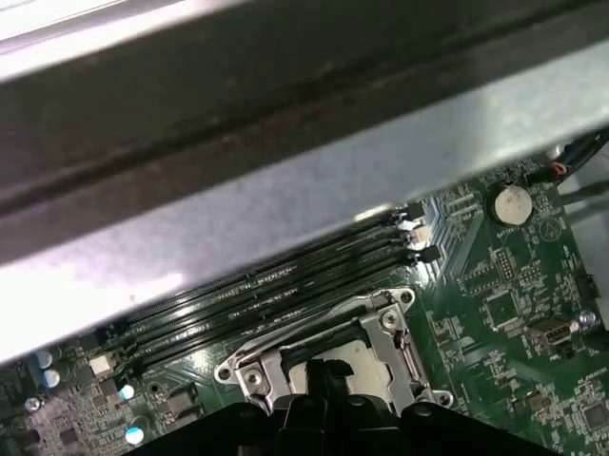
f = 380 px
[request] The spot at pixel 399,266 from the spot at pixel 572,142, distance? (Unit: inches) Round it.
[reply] Approximately 5 in.
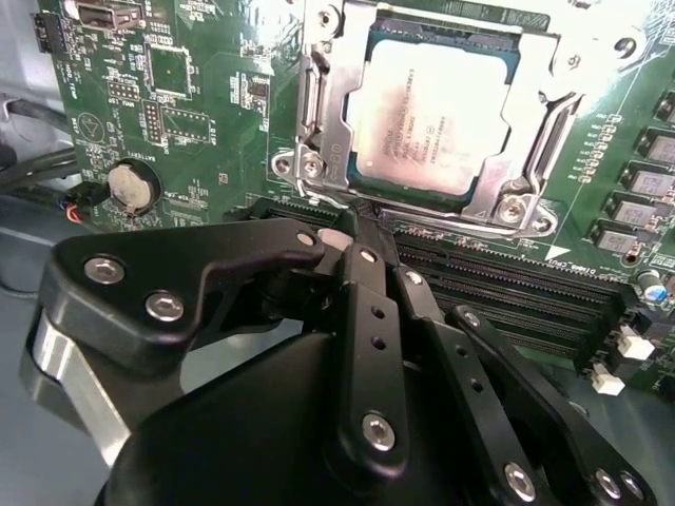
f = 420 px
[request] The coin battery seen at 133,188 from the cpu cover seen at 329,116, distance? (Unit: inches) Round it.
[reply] Approximately 4 in.
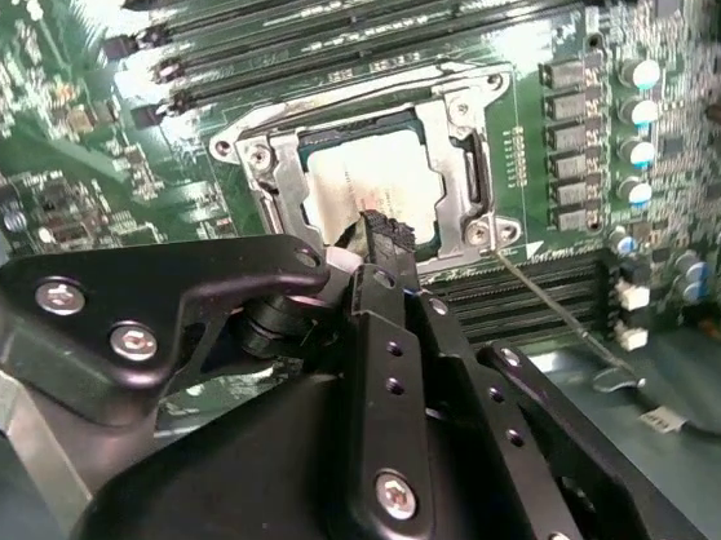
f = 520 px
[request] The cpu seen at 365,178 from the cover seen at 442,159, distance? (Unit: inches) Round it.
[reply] Approximately 1 in.
